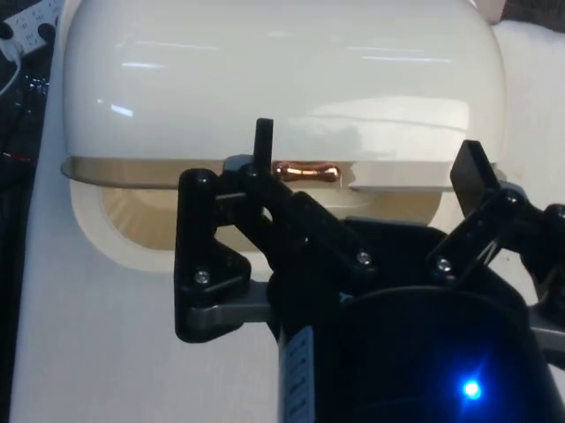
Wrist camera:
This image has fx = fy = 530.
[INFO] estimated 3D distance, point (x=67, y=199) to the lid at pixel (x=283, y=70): 36.0 cm.
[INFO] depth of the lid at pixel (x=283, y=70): 34.0 cm.
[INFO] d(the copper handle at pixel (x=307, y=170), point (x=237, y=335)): 37.5 cm.
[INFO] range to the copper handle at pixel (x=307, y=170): 33.3 cm.
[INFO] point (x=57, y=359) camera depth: 64.2 cm.
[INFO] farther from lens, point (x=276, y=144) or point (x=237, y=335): Point (x=237, y=335).
